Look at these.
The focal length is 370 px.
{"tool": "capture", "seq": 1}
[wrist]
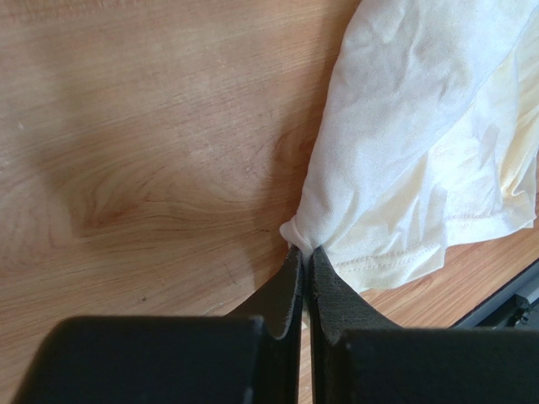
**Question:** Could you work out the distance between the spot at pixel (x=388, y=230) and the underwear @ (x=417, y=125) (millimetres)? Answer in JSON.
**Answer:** {"answer_mm": 49}

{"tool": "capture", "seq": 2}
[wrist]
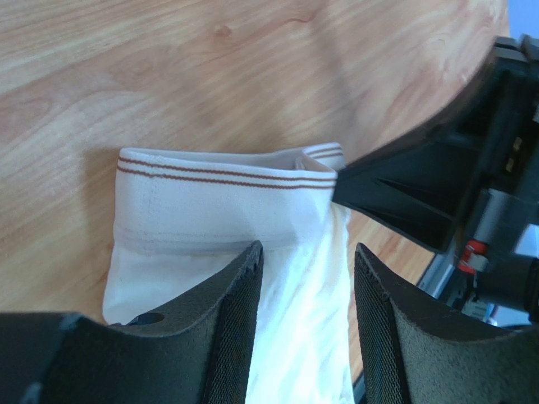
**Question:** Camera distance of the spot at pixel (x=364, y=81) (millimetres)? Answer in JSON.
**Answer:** {"answer_mm": 252}

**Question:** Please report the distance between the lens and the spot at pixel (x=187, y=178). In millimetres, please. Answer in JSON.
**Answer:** {"answer_mm": 156}

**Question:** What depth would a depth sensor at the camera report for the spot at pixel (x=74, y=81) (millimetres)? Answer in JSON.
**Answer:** {"answer_mm": 142}

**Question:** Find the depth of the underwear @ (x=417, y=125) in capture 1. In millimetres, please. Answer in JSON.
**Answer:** {"answer_mm": 149}

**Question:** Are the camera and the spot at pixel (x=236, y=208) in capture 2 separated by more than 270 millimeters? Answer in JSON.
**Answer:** {"answer": false}

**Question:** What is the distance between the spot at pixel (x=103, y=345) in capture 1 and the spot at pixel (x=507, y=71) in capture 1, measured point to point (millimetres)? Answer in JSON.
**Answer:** {"answer_mm": 216}

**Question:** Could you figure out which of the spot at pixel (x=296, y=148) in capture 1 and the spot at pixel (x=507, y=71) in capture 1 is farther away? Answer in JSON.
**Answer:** {"answer": "spot at pixel (x=507, y=71) in capture 1"}

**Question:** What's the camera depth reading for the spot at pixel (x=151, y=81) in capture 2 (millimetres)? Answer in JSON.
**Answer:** {"answer_mm": 160}

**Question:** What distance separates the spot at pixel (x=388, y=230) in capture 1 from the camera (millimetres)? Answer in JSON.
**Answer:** {"answer_mm": 166}

